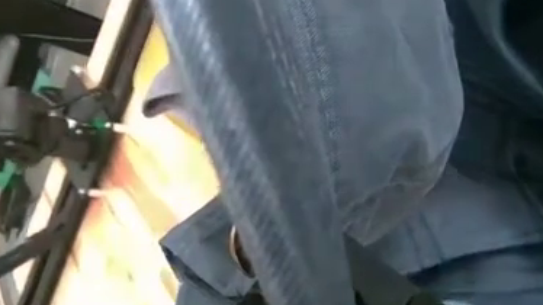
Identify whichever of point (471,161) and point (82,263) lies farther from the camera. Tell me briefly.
I'd go with point (82,263).
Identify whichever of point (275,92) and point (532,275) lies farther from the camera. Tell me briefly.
I'd go with point (532,275).
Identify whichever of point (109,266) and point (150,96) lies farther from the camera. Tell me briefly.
I'd go with point (109,266).
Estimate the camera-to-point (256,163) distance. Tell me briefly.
Roughly 2.7 inches.
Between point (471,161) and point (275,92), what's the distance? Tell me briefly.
It's about 7.4 inches.
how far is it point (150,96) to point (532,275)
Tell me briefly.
Approximately 13.3 inches.
